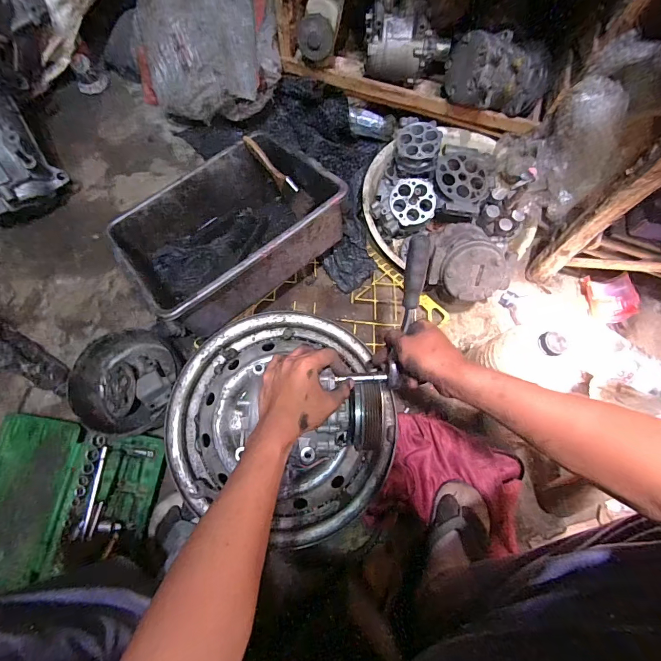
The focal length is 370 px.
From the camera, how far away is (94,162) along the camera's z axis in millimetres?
879

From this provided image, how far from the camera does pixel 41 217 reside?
819 millimetres

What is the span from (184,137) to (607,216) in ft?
2.880

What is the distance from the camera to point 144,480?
0.673m

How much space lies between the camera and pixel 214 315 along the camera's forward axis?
2.126 ft

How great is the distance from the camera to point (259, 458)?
39.2 cm

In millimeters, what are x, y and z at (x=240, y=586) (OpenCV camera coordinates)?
(-73, 209, 304)

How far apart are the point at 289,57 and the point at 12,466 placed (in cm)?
95.9

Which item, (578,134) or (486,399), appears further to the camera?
(578,134)

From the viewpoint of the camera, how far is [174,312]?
0.576 m

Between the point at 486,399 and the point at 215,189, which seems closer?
the point at 486,399

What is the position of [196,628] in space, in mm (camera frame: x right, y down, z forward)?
(-96, 213, 266)

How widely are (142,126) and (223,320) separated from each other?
23.01 inches

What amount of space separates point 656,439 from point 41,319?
0.981m

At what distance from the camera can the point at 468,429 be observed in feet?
2.287

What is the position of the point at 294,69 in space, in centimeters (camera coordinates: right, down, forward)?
(-7.7, -55.1, 78.8)

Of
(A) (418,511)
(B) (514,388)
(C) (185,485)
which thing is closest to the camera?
(B) (514,388)

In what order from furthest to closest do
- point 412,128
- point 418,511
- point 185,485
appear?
point 412,128
point 418,511
point 185,485

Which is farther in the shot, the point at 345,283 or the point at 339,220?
the point at 345,283

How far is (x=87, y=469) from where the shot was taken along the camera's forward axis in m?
0.663

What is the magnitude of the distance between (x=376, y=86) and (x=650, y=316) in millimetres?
770

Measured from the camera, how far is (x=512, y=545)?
64.8 cm

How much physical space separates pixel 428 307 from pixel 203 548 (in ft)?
1.999
